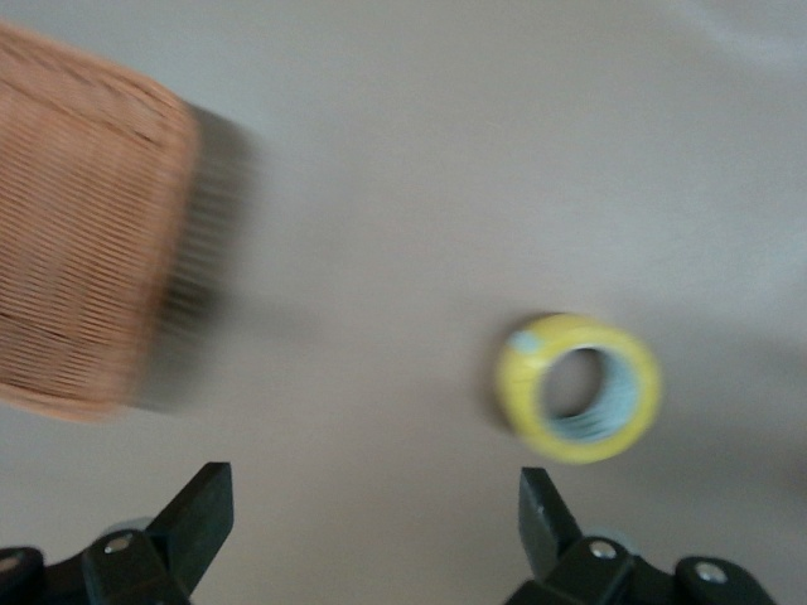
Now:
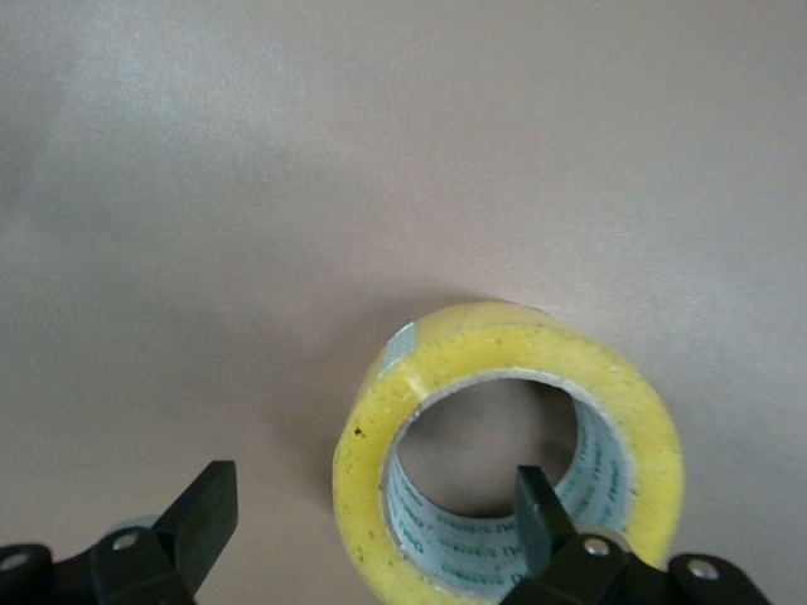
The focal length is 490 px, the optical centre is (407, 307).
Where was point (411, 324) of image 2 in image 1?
[528, 332]
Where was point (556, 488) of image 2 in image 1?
[603, 396]
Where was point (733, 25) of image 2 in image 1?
[650, 176]
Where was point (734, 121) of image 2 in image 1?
[658, 216]
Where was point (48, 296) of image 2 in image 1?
[352, 348]
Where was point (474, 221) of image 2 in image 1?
[548, 280]
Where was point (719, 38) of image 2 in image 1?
[645, 182]
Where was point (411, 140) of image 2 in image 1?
[514, 249]
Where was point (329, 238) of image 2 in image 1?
[482, 299]
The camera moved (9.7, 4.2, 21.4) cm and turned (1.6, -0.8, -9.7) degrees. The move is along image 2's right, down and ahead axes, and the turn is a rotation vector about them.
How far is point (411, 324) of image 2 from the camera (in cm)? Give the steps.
Same point in image 1: (528, 332)
Lens distortion: small
With the camera's turn undone = (528, 332) rotated by (-1.6, 0.8, 9.7) degrees = (528, 367)
Shift in x = 528 - 411 = 117 px
Pixels from centre = 528 - 407 = 121 px
Depth = (focal length * move right - pixels from centre * move ahead) / shift = (490 * 9.7 - 121 * 21.4) / 117 = (4753 - 2589.4) / 117 = 2163.6 / 117 = 18.5 cm
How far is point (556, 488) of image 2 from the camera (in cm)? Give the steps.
Same point in image 1: (603, 396)
Lens distortion: small
With the camera's turn undone = (603, 396) rotated by (-1.6, 0.8, 9.7) degrees = (593, 443)
Shift in y = 443 - 488 = -45 px
Pixels from centre = 443 - 307 = 136 px
Depth = (focal length * move down - pixels from centre * move ahead) / shift = (490 * 4.2 - 136 * 21.4) / (-45) = (2058 - 2910.4) / (-45) = -852.4 / (-45) = 18.9 cm
